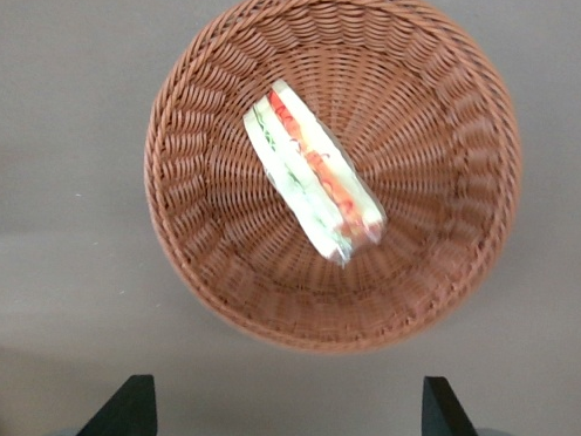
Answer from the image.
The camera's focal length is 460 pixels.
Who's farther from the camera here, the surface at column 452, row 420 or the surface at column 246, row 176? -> surface at column 246, row 176
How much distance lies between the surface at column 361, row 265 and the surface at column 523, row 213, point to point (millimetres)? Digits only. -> 156
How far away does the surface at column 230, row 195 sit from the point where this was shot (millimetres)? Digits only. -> 409
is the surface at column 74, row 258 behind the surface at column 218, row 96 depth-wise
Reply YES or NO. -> YES.
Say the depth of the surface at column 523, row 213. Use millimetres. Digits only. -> 401
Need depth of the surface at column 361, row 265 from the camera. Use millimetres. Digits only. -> 414
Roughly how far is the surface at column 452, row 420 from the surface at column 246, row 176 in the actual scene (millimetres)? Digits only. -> 312
